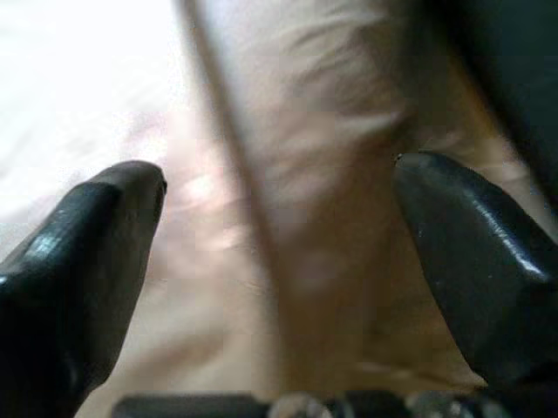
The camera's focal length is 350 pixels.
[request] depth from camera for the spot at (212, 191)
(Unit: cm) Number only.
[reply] 14.9
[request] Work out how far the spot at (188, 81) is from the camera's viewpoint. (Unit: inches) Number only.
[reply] 6.8
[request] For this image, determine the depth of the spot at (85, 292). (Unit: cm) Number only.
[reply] 6.2
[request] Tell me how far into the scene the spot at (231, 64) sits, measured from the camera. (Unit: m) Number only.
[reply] 0.176
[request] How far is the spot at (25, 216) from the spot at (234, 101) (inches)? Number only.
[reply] 4.0
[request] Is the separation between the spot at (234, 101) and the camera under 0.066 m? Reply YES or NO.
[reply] NO.
